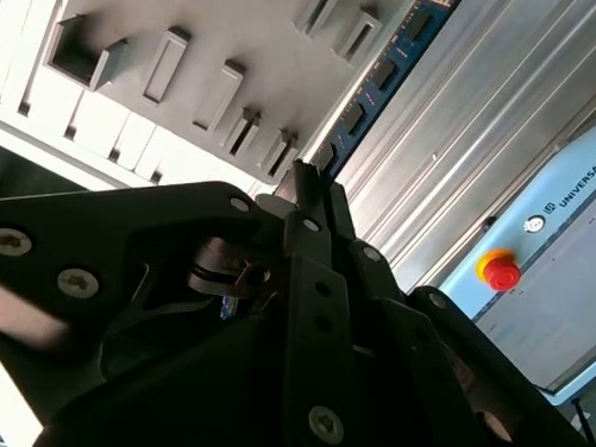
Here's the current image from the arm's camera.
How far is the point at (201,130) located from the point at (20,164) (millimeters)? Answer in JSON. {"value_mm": 1106}
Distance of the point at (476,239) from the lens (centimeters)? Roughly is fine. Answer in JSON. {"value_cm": 44}
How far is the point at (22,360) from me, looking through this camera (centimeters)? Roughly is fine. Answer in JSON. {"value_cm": 7}
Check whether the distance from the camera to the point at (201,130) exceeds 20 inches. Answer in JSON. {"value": false}
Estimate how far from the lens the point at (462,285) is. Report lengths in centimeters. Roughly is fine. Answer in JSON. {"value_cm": 44}
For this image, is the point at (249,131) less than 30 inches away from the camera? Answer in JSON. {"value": true}
